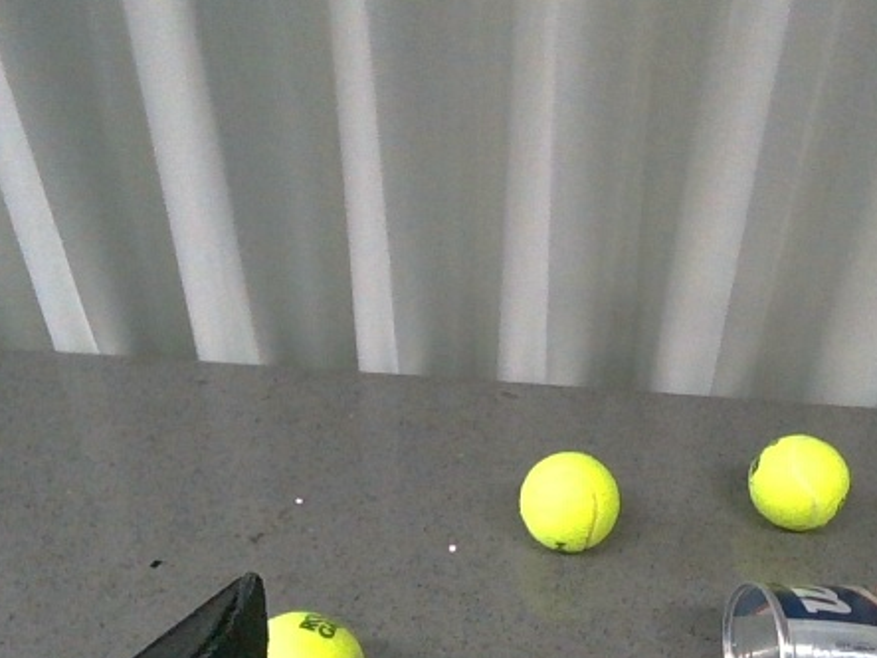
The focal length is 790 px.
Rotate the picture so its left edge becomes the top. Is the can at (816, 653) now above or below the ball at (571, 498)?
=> below
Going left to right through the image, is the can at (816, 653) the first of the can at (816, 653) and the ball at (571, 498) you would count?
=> no
